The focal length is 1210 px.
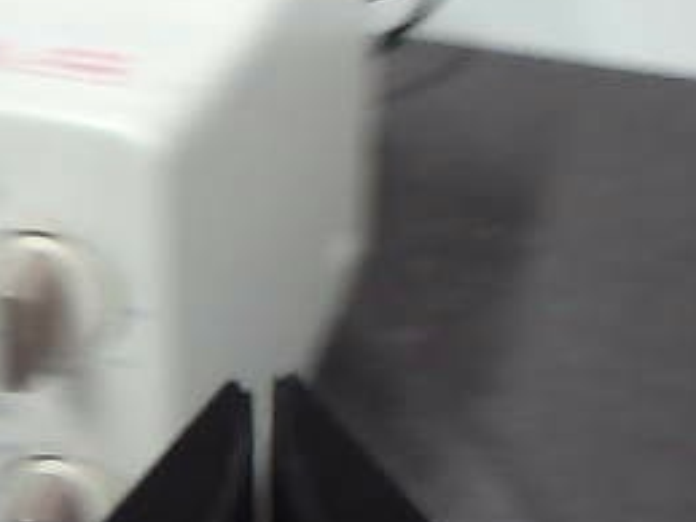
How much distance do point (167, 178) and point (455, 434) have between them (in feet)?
0.780

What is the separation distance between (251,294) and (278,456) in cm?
25.0

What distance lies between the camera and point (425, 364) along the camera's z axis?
1.687 feet

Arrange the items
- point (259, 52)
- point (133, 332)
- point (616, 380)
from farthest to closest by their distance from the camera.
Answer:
point (616, 380) → point (259, 52) → point (133, 332)

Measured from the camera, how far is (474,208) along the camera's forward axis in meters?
0.609

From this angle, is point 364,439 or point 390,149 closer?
point 364,439

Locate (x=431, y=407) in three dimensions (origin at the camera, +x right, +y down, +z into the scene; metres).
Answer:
(0.033, 0.057, 0.493)

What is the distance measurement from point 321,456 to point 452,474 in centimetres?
36.8

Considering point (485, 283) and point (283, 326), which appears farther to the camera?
point (485, 283)

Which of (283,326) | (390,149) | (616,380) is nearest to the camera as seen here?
(283,326)

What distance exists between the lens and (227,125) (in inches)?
12.09

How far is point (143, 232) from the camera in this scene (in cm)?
28.1

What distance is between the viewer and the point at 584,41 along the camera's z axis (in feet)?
2.400

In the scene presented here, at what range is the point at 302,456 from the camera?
10.4 centimetres

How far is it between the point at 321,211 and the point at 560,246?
0.188 m

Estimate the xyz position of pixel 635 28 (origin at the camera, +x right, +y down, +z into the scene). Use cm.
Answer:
(16.9, -13.7, 71.8)

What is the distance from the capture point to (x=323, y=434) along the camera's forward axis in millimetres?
110

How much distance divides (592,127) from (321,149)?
0.990 ft

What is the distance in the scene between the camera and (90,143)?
269 mm

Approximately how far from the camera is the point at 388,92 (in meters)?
0.703

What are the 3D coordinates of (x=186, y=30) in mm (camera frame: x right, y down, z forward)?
(-41, -59, 305)

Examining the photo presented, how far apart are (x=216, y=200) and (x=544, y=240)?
12.03 inches

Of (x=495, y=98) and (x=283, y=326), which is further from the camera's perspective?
(x=495, y=98)
